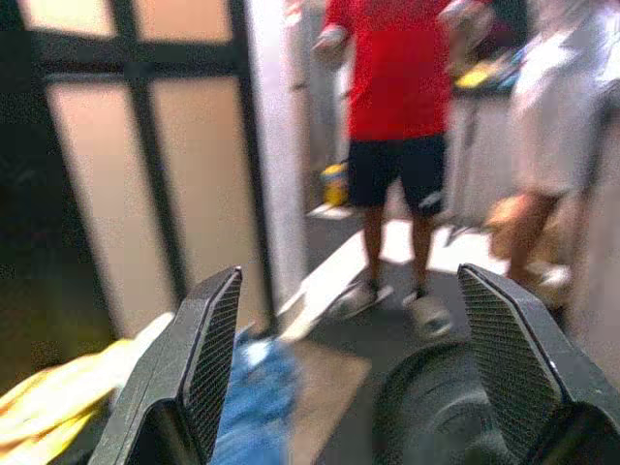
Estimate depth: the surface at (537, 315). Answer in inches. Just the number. 3.2
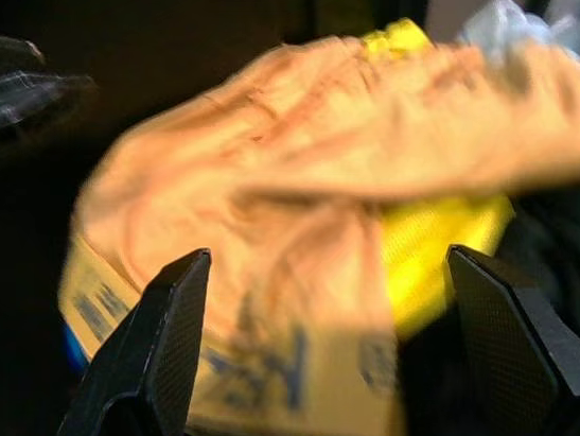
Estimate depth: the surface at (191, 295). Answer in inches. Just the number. 3.7
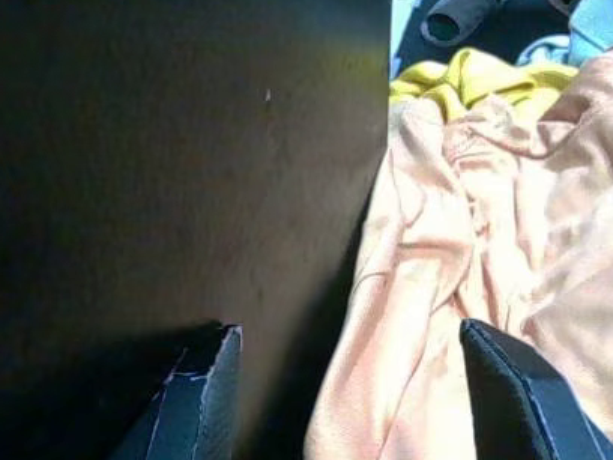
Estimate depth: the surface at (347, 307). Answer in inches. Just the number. 10.5
